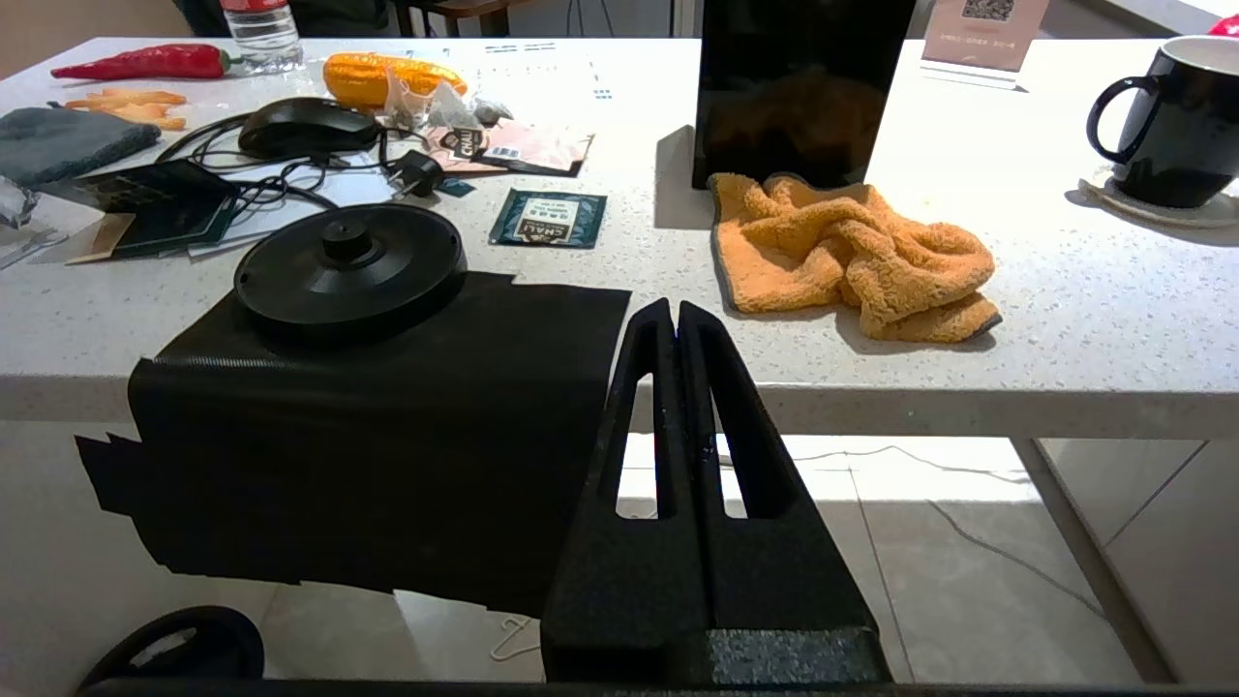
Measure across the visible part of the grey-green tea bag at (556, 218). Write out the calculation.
Actual size ≈ 6.9 cm
Opposite edges: (499, 216), (600, 221)
Size in pixels = sqrt((600 - 499)^2 + (221 - 216)^2) = 101 px
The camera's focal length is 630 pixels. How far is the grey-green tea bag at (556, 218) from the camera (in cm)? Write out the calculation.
Depth = focal length * actual size / size in pixels = 630 * 6.9 / 101 = 43.0 cm
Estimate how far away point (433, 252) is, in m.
0.359
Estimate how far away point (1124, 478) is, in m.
1.023
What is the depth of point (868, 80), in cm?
41.1
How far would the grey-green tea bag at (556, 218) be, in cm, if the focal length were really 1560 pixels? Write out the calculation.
Depth = focal length * actual size / size in pixels = 1560 * 6.9 / 101 = 106.6 cm
